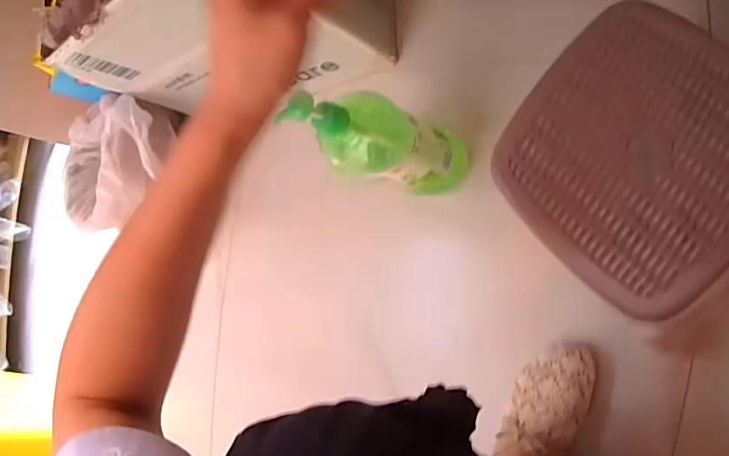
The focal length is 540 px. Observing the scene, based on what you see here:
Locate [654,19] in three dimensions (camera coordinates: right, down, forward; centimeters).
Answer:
(22.9, -16.4, 35.8)

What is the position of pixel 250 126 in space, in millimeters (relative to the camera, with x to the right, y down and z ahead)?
(-65, -57, 296)

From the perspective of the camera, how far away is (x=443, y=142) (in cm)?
66.3

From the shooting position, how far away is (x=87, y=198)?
95.7 centimetres

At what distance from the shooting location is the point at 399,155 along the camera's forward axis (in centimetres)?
63.3

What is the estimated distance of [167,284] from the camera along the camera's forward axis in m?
0.304

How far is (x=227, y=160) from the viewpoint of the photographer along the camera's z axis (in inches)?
11.87

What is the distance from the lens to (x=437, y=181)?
0.686 metres

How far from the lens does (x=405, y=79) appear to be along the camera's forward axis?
0.820 m

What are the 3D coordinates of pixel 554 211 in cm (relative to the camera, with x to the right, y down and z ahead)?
(14.6, -1.2, 39.6)

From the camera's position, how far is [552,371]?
56.9cm

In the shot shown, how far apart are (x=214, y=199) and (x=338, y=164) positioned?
33.1cm

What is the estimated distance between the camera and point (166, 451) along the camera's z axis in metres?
0.263
